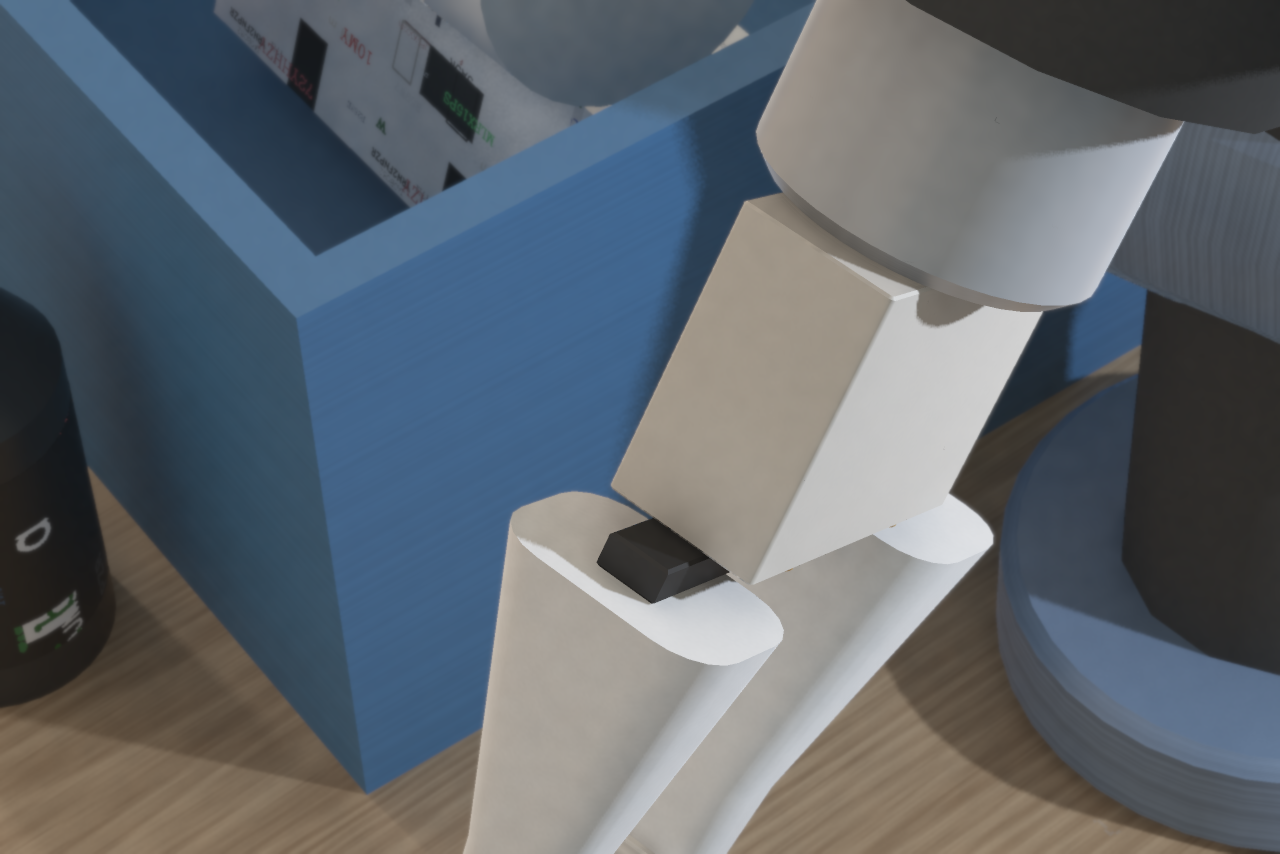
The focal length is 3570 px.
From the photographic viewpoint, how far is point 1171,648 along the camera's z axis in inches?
34.28

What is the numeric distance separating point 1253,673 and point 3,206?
33.8 centimetres

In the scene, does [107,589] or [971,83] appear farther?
[107,589]

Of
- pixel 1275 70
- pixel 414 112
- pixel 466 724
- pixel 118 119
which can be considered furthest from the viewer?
pixel 414 112

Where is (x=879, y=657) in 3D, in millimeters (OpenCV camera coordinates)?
(39, 37, 578)

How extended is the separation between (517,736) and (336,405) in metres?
0.277

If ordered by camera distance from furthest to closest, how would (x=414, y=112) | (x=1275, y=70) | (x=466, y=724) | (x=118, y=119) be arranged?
(x=414, y=112), (x=466, y=724), (x=118, y=119), (x=1275, y=70)

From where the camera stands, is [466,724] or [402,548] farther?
[466,724]

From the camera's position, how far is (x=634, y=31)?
2.860 feet

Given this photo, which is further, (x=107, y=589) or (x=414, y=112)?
(x=414, y=112)

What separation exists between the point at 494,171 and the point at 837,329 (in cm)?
30.6

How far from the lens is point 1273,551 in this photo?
0.833m

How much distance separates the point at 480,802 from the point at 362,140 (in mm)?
497

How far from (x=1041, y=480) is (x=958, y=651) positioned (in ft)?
0.161

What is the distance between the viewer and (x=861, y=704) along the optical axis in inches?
35.69

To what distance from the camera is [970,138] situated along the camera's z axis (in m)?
0.491

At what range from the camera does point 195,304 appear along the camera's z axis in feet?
2.699

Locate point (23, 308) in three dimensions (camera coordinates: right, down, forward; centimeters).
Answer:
(-15.0, -2.9, 86.7)

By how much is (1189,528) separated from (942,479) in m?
0.298

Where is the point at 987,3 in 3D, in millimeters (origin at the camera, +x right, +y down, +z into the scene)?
(46, -56, 471)

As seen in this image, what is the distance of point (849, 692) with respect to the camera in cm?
58.1

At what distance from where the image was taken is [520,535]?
1.681 feet

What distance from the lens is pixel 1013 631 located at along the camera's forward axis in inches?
35.01
